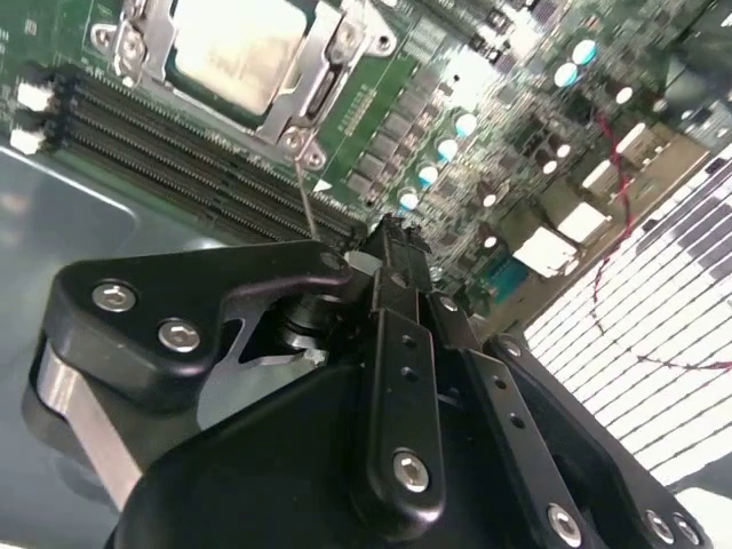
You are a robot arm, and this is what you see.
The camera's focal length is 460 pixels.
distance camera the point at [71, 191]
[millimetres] 200 mm
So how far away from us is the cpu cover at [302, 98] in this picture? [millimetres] 181 mm
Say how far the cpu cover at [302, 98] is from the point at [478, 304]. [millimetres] 128 mm
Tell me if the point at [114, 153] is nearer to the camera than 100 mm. no
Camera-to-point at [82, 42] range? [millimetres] 176 mm
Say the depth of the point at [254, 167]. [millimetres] 203 mm
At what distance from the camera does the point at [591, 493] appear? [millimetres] 88 mm
